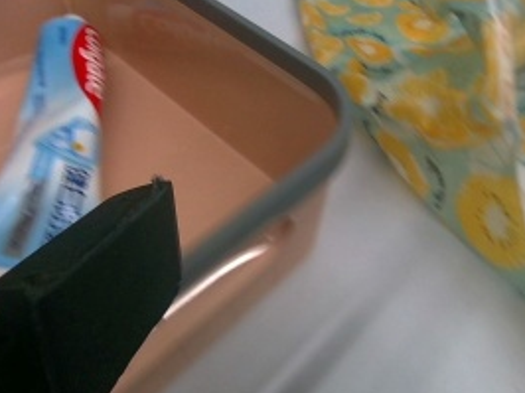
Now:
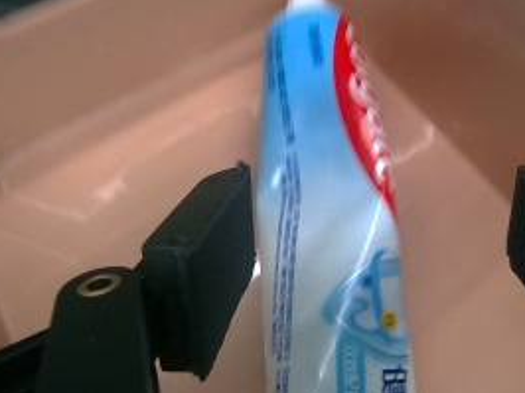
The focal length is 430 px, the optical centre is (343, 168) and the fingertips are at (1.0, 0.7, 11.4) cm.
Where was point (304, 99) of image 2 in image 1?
[52, 61]
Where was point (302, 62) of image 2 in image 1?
[53, 44]
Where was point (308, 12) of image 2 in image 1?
[60, 21]
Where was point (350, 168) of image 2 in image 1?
[71, 86]
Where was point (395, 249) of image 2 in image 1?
[93, 121]
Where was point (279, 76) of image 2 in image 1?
[39, 54]
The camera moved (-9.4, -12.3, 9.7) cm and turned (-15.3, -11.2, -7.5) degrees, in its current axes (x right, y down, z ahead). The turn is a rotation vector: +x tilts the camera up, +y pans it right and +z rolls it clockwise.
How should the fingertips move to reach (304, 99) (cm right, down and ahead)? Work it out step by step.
Same point in image 1: (52, 61)
Lens distortion: small
Without the rotation = (52, 61) rotated by (15.3, 11.2, 7.5) degrees = (160, -87)
Shift in y = -87 − 99 = -186 px
Pixels from centre = -87 − 168 = -255 px
Depth = (focal length × move down − pixels from centre × move ahead) / shift = (430 × (-12.3) − (-255) × 9.7) / (-186) = (-5289 − (-2473.5)) / (-186) = -2815.5 / (-186) = 15.1 cm
Right of the camera = (x − centre x) × depth / focal length = (304 − 343) × 15.1 / 430 = -1.4 cm
Down from the camera = (y − centre y) × depth / focal length = (99 − 168) × 15.1 / 430 = -2.4 cm
From the fingertips = (right, down, depth) − fingertips = (-1.4, -2.4, 15.1) − (1.0, 0.7, 11.4) = (-2.4, -3.1, 3.7) cm
Between the fingers? no
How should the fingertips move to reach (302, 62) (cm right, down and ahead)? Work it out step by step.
Same point in image 1: (53, 44)
Lens distortion: small
Without the rotation = (53, 44) rotated by (15.3, 11.2, 7.5) degrees = (160, -107)
Shift in y = -107 − 62 = -169 px
Pixels from centre = -107 − 168 = -275 px
Depth = (focal length × move down − pixels from centre × move ahead) / shift = (430 × (-12.3) − (-275) × 9.7) / (-169) = (-5289 − (-2667.5)) / (-169) = -2621.5 / (-169) = 15.5 cm
Right of the camera = (x − centre x) × depth / focal length = (302 − 343) × 15.5 / 430 = -1.5 cm
Down from the camera = (y − centre y) × depth / focal length = (62 − 168) × 15.5 / 430 = -3.8 cm
From the fingertips = (right, down, depth) − fingertips = (-1.5, -3.8, 15.5) − (1.0, 0.7, 11.4) = (-2.5, -4.5, 4.1) cm
Between the fingers? no
